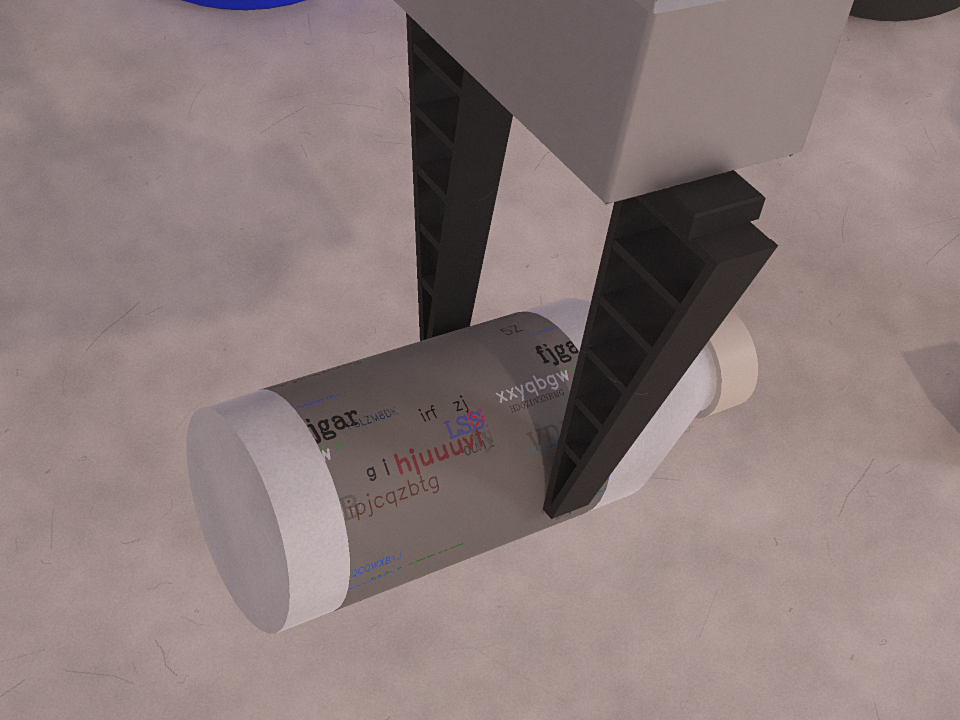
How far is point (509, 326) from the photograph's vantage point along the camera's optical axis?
369 millimetres

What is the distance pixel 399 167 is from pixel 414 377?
1.010ft

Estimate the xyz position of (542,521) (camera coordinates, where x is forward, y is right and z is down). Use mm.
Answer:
(365, 15, 40)

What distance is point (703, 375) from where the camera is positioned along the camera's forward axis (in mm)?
393

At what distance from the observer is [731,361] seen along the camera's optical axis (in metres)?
0.397

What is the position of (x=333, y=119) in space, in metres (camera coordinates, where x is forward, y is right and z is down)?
(0.660, -0.065, -0.107)

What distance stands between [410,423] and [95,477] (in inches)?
9.24

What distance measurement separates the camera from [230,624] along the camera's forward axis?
0.500m

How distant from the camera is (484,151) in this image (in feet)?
1.150

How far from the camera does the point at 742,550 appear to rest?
0.525 metres

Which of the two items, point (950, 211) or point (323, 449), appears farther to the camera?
point (950, 211)

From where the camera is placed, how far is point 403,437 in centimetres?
33.6

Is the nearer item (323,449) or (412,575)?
(323,449)

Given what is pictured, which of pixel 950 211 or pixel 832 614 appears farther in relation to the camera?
pixel 950 211

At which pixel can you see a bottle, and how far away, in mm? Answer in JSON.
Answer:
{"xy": [415, 459], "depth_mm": 336}

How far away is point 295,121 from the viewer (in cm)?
65.8

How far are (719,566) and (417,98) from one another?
234 millimetres
